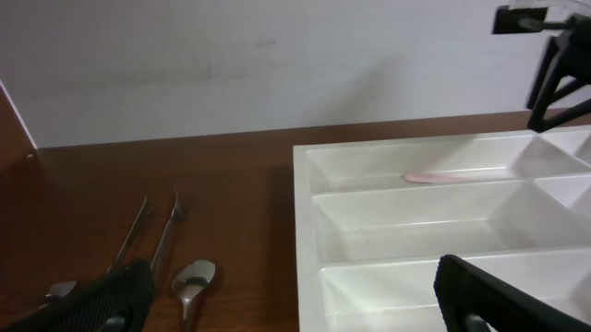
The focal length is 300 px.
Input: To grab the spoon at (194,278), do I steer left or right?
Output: Left, judging by the image.
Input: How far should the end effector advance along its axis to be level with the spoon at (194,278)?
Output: Approximately 15.2 cm.
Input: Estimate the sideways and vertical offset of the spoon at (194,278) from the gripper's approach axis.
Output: Shift 10.4 cm to the left and 16.3 cm down.
